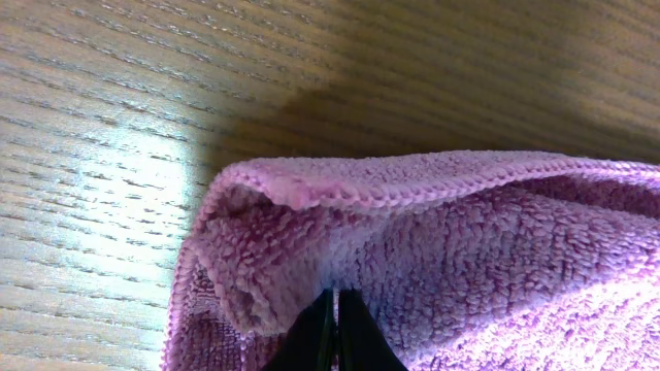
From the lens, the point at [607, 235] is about 10.0 centimeters away.
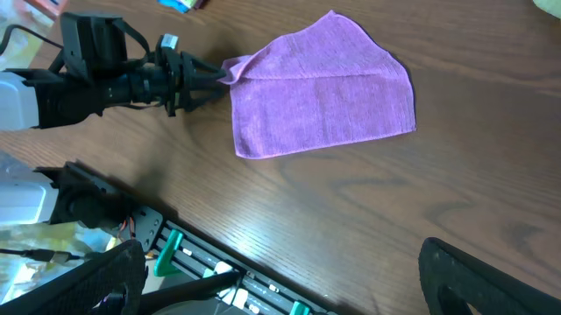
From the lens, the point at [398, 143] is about 42.6 centimeters away.
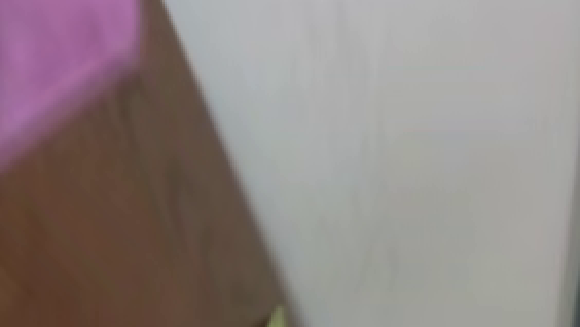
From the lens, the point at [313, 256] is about 86.4 centimeters away.
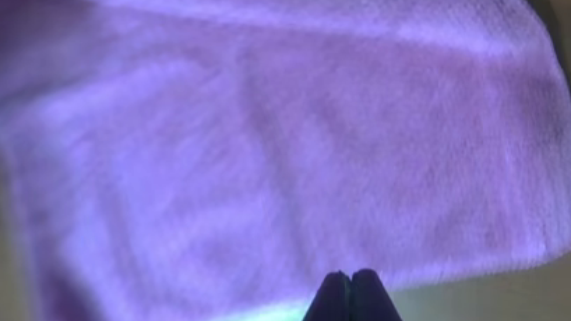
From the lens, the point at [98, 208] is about 27.5 centimeters away.
